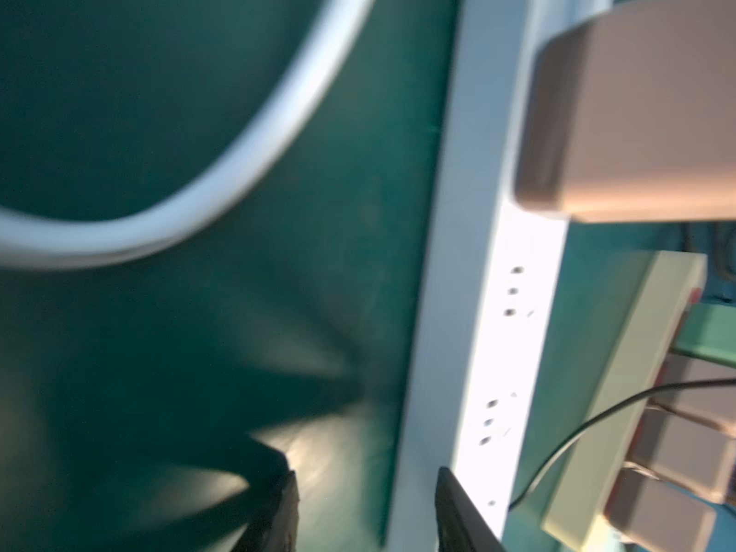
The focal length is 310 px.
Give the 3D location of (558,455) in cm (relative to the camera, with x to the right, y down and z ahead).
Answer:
(13.7, 12.1, 21.4)

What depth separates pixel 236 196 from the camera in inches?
2.62

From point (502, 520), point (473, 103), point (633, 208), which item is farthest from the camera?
point (502, 520)

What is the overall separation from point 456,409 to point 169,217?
0.088 m

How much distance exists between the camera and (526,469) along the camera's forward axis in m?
0.188

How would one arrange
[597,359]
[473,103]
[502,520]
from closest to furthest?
1. [473,103]
2. [502,520]
3. [597,359]

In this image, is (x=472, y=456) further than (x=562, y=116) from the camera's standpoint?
Yes

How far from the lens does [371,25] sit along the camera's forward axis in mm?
86

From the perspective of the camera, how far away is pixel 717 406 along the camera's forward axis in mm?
198

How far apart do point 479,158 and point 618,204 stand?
0.035 m

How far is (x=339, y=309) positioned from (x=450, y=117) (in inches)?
2.52

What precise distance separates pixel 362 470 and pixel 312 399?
0.122ft

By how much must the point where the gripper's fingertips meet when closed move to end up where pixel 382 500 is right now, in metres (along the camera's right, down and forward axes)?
(0.006, 0.024, 0.024)

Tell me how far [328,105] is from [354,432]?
0.303 ft

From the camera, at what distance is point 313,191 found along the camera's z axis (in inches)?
3.24

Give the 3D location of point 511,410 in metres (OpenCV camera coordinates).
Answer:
(0.050, 0.044, 0.105)

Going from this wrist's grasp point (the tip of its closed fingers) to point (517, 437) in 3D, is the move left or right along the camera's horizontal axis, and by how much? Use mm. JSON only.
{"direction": "right", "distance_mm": 55}

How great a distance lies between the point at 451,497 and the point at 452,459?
1.8cm

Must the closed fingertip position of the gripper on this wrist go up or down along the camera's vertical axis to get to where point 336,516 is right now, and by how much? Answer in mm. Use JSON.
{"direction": "down", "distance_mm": 21}

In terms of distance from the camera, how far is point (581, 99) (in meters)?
0.071

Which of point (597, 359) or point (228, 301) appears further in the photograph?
point (597, 359)

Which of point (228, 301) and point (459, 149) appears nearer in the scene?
point (228, 301)

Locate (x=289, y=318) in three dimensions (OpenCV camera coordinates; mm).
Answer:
(-21, 11, 83)

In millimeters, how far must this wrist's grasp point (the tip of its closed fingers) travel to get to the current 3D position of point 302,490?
21

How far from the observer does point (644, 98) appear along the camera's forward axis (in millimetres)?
63

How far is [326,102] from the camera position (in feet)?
0.267

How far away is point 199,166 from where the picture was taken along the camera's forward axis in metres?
0.067
